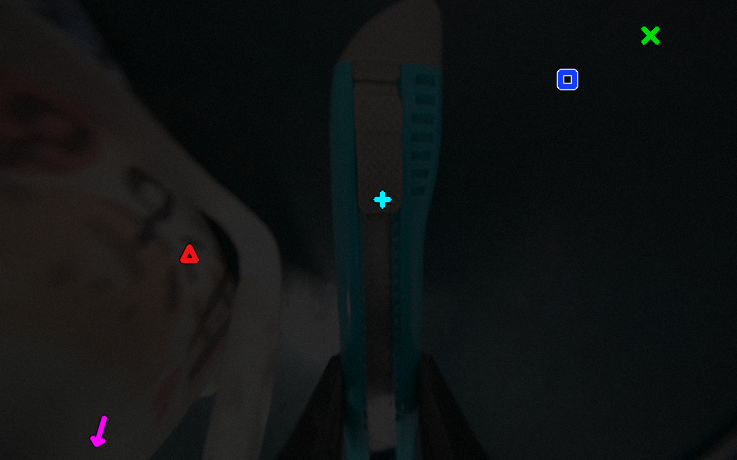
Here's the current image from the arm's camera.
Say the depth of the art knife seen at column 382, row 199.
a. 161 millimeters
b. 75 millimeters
b. 75 millimeters
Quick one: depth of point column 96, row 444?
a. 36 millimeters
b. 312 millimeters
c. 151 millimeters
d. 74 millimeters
d. 74 millimeters
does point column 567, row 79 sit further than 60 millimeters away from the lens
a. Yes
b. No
a. Yes
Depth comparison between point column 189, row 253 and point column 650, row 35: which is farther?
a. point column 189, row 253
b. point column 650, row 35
b. point column 650, row 35
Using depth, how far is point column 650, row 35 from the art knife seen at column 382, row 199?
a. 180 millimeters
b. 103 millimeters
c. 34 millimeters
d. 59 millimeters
a. 180 millimeters
